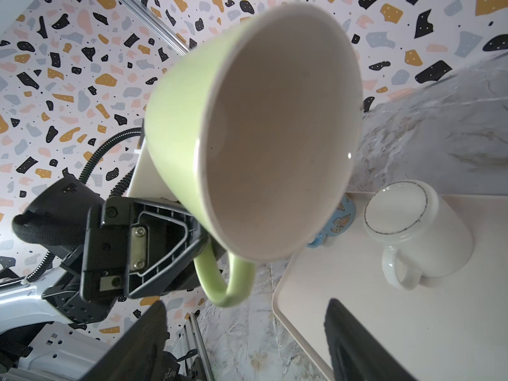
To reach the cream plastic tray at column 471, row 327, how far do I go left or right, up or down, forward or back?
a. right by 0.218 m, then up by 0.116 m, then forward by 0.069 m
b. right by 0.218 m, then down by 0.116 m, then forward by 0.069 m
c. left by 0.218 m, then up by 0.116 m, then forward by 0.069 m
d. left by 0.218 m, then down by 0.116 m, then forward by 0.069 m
b
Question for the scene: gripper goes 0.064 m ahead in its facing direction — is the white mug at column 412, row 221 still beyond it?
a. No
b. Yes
b
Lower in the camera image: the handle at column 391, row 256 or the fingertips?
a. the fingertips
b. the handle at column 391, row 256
a
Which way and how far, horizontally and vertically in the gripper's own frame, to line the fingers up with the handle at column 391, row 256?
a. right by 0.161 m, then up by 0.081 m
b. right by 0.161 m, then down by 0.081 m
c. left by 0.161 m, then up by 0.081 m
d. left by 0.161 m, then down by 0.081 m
b
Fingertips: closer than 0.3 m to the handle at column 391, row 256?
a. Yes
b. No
a
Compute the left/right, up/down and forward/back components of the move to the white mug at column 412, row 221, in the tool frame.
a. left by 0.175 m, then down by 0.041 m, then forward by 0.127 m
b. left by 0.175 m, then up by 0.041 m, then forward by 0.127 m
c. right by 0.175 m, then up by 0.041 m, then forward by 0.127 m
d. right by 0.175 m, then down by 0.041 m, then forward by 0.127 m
d
